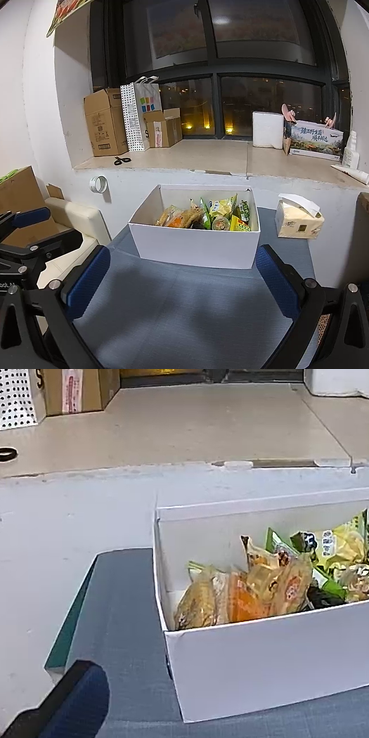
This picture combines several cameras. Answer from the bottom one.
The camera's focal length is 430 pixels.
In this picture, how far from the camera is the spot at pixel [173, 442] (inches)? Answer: About 25 inches.
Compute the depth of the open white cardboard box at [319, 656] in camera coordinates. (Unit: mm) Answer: About 347 millimeters.
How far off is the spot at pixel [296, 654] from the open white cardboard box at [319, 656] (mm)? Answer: About 24 millimeters.
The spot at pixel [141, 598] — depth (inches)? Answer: About 21 inches.
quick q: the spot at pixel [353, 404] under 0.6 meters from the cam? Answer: No.
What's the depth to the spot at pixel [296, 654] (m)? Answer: About 0.34 meters.
